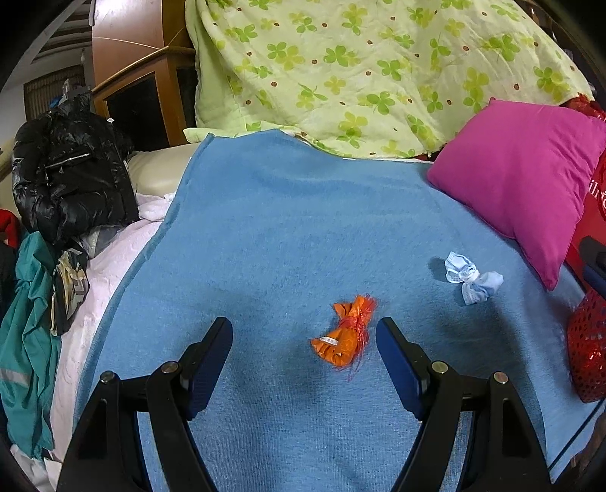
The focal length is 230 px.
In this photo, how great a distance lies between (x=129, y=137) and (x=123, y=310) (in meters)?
0.62

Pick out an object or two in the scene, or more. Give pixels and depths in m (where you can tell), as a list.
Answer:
- black jacket (72,170)
- green clover-print quilt (360,64): 0.591 m
- blue blanket (284,235): 0.336 m
- orange wrapper (347,333): 0.201 m
- magenta pillow (526,177)

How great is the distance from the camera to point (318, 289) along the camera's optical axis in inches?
10.39

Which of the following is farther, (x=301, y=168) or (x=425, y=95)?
(x=425, y=95)

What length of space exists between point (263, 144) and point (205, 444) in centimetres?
54.1

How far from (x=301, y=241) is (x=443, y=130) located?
72.7cm

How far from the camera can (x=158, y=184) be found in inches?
19.34

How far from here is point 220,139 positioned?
0.50m

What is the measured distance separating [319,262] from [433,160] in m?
0.68

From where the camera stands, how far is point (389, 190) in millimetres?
411

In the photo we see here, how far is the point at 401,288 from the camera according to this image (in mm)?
254

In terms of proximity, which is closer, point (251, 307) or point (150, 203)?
point (251, 307)

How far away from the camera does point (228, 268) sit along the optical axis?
0.30 metres

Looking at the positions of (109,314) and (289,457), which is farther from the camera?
(109,314)

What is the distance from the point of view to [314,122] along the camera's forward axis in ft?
2.04

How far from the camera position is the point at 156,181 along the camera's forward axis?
493 millimetres

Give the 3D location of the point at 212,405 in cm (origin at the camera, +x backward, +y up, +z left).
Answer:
(-17.0, -13.3, 8.2)

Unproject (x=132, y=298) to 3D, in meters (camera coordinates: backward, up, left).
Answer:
(-0.262, -0.055, 0.241)
